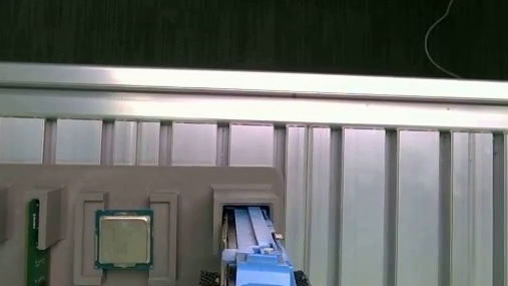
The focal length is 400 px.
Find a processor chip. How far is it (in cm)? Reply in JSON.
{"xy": [124, 231], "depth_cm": 24.9}
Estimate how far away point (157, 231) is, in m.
0.254
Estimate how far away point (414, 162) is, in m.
0.282
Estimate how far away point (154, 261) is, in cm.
25.3
